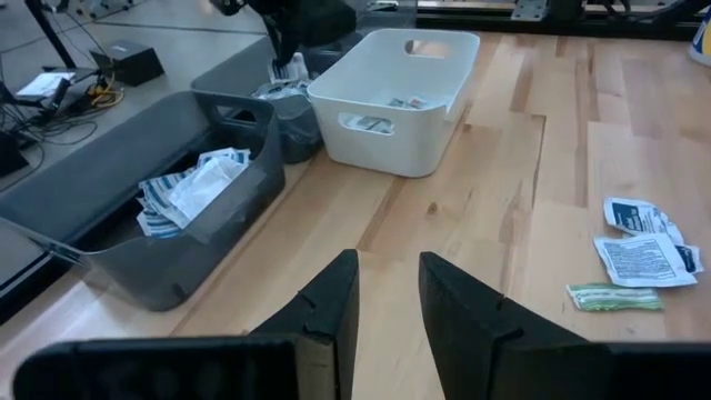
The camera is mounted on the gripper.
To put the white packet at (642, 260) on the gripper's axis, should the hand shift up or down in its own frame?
down
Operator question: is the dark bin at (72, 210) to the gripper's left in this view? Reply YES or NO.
YES
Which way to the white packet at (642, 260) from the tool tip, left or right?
right
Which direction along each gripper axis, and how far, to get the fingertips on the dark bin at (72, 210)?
26.0 cm left; 5.6 cm down; 19.1 cm forward
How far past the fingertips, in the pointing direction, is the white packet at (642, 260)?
13.8 cm
